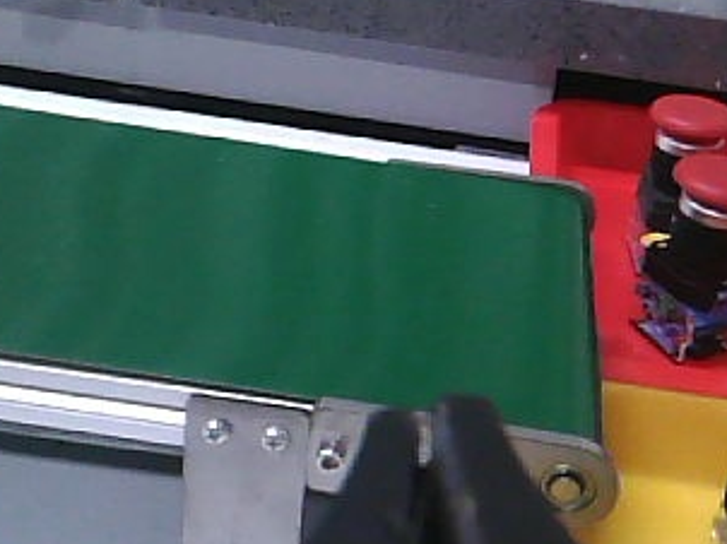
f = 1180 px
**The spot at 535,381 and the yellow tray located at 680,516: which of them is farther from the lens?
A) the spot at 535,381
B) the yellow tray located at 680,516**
B

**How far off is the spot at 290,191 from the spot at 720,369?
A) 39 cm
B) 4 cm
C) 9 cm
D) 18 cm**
D

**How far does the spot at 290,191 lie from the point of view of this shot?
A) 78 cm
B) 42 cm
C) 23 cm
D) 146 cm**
B

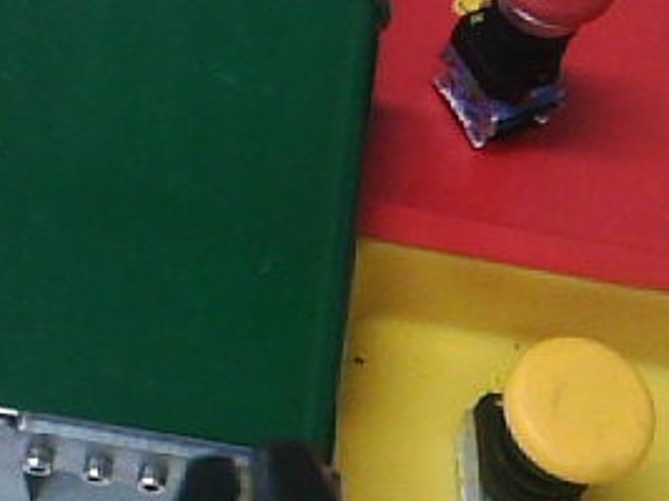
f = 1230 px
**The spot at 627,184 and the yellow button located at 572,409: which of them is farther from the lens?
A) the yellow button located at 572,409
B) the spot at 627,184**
B

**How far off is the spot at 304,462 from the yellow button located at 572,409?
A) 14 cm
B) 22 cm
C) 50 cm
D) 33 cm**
B

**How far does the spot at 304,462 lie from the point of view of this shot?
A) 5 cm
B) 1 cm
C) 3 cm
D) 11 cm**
D

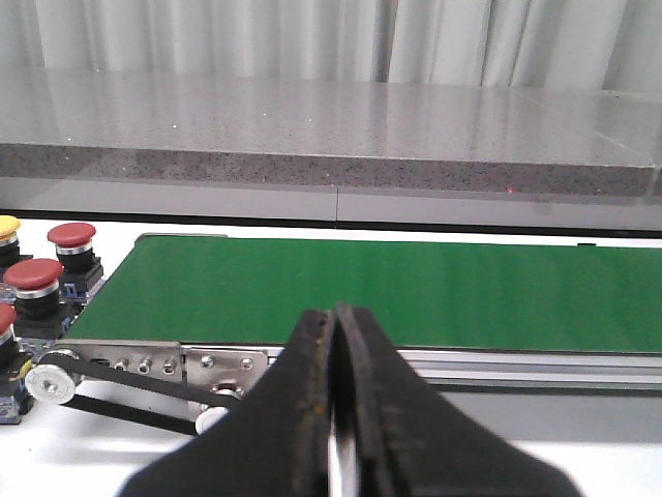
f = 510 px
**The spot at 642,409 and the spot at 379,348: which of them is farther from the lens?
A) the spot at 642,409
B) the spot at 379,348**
A

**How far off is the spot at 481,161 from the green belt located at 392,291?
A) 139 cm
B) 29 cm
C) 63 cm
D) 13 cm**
B

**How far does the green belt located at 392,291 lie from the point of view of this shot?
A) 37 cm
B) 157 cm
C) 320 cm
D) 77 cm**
A

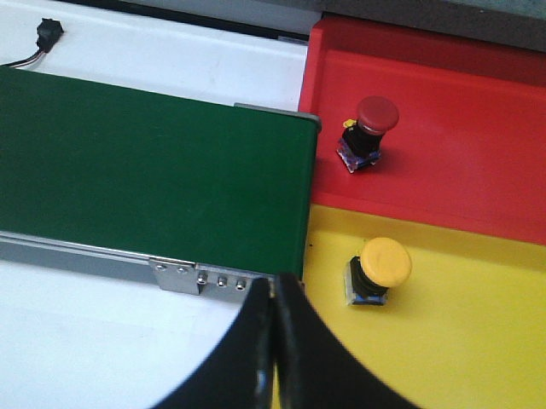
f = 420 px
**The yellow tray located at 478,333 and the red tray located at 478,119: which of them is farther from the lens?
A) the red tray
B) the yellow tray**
A

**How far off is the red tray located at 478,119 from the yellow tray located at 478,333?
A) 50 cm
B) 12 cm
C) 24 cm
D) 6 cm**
C

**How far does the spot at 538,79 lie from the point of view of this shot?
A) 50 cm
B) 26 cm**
A

